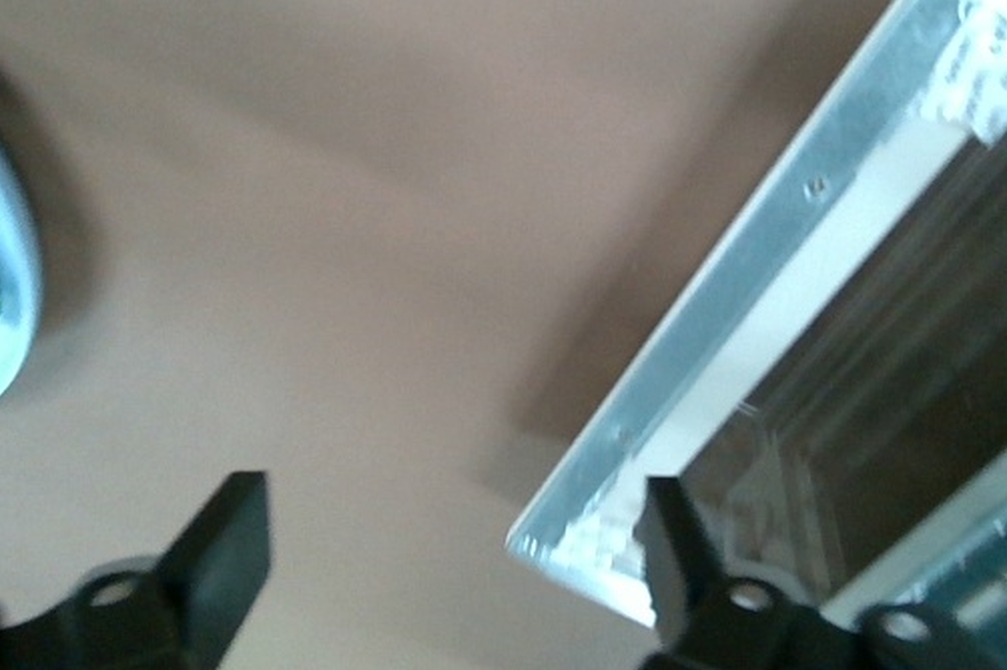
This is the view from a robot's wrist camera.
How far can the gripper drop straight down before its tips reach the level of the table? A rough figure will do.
15 centimeters

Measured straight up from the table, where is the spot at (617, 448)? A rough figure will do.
4 centimeters

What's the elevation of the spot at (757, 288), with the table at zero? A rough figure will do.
4 centimeters

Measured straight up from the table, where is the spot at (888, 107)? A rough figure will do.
4 centimeters

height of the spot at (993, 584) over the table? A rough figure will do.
5 centimeters

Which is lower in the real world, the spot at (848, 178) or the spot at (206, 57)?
the spot at (206, 57)

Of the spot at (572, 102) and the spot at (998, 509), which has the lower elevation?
the spot at (572, 102)

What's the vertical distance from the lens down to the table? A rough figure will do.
26 centimeters

